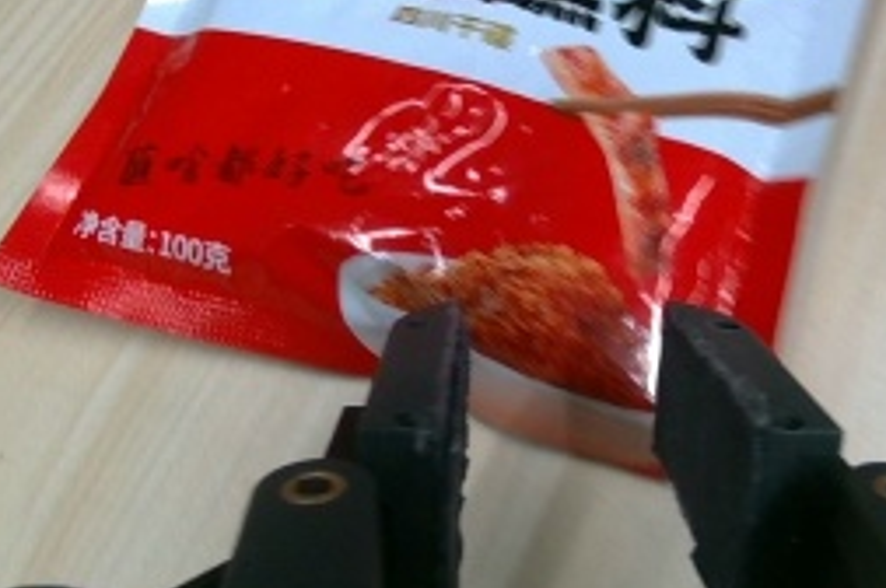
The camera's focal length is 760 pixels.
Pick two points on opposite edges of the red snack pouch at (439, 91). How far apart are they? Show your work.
Actual span ≈ 15.8 cm
Edges: (147, 7), (799, 196)
Span in the image = sqrt((799 - 147)^2 + (196 - 7)^2) = 679 px
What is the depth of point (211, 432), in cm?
15.4
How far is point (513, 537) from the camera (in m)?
0.143
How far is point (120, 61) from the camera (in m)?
0.178
